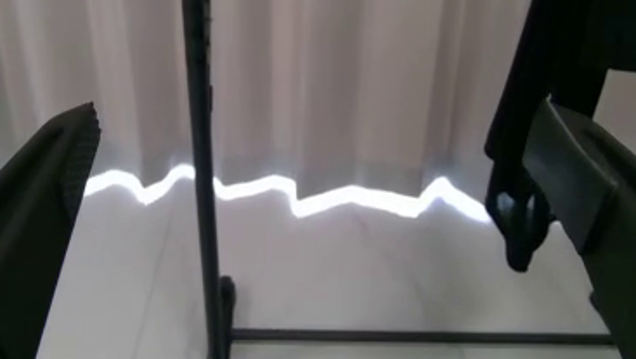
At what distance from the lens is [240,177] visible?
1358 millimetres

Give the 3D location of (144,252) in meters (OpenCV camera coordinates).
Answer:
(-0.356, 0.149, 1.139)

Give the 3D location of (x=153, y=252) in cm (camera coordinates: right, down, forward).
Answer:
(-33.8, 14.9, 114.1)

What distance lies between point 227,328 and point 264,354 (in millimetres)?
79

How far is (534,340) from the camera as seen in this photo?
106.5 centimetres

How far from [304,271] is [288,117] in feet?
1.18

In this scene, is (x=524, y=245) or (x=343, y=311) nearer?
(x=524, y=245)

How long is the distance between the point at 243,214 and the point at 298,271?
19.6 centimetres

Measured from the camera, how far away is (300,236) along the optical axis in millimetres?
1217

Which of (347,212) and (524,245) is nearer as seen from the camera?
(524,245)

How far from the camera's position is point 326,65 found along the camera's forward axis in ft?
3.94

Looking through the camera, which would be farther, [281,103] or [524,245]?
[281,103]

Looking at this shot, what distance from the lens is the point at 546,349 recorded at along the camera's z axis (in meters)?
1.05

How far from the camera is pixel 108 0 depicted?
1083mm

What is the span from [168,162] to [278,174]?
10.32 inches

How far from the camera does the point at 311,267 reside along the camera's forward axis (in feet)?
3.79

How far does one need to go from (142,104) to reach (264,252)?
1.389 ft

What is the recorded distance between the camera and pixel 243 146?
4.328 feet

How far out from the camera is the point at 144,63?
116.3 cm

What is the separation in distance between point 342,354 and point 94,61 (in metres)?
0.78

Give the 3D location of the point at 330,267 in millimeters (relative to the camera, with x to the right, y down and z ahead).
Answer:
(21, 177, 1160)
